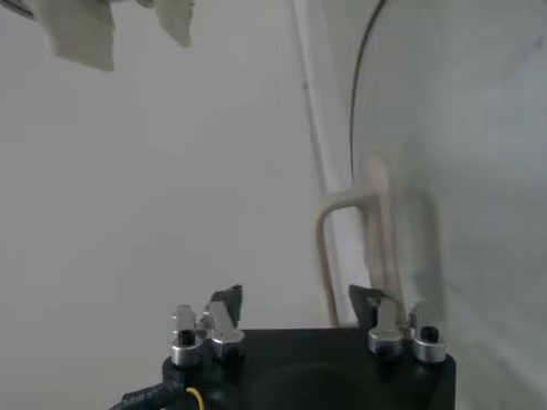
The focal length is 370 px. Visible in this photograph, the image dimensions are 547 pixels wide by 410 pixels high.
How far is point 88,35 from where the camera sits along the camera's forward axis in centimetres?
22.9

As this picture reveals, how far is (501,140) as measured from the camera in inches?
5.45

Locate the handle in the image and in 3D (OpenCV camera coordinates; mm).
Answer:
(369, 222), at (53, 10, 202)

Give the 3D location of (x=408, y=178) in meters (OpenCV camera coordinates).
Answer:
(0.084, -0.016, 0.227)

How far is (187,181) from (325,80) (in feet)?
0.81

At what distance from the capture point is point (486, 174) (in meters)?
0.15

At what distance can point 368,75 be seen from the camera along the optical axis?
25.9cm

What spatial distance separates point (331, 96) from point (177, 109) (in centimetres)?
23.6

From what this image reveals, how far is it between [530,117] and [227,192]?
445 mm

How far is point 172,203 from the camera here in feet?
1.76

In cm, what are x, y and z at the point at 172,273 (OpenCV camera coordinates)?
(-15.3, 10.3, 55.2)

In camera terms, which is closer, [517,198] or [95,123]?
[517,198]

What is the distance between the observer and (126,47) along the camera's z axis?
50.4cm

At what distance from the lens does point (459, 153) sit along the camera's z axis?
0.17m

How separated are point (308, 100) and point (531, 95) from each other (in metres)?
0.42

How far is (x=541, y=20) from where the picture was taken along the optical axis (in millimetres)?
111

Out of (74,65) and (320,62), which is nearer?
(320,62)

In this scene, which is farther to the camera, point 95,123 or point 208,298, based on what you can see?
point 208,298
